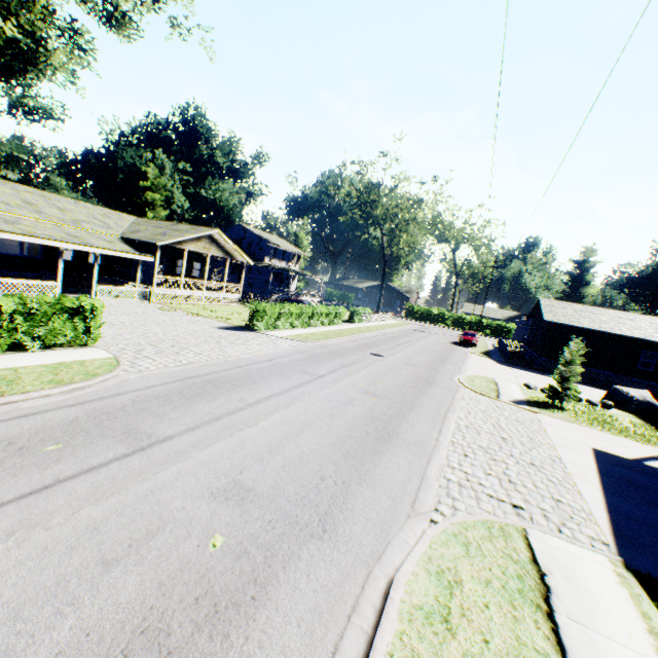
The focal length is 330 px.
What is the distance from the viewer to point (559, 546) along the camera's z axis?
6.05 meters

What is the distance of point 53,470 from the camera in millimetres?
5625

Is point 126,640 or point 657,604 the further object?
point 657,604

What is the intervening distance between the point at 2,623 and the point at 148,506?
1.95m

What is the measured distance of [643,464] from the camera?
11.3 metres

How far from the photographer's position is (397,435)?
31.7 feet

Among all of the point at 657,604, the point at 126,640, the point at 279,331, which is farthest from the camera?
the point at 279,331

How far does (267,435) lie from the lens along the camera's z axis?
822 cm

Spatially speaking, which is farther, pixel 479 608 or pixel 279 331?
pixel 279 331

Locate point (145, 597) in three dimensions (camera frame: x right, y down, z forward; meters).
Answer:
(-2.16, 3.16, 3.87)

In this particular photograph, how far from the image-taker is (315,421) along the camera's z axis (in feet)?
31.5

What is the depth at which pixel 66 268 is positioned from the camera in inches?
945

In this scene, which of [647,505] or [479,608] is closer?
[479,608]

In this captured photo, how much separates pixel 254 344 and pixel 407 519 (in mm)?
12914

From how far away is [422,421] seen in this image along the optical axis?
11258mm

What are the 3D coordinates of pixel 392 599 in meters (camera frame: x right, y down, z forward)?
(0.83, 3.57, 4.33)

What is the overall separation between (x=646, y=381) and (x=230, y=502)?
35.9 meters

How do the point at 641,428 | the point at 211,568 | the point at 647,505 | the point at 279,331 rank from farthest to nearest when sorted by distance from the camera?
the point at 279,331 > the point at 641,428 > the point at 647,505 > the point at 211,568

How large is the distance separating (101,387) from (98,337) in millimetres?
4056

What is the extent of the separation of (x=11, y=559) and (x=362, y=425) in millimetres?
7684

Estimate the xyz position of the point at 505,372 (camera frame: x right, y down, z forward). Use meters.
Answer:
(13.10, 3.25, 24.44)

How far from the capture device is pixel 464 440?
33.6 feet

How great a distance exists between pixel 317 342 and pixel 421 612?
17.8m
